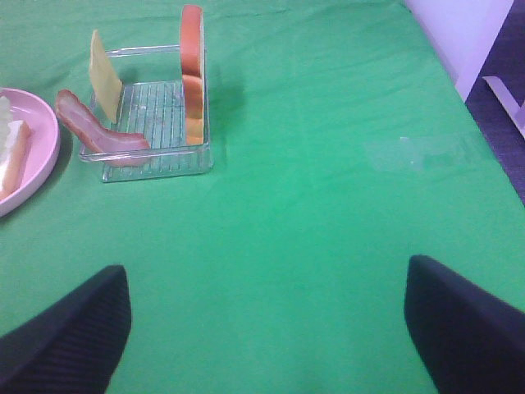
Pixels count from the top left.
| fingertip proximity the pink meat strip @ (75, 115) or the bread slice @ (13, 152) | the pink meat strip |
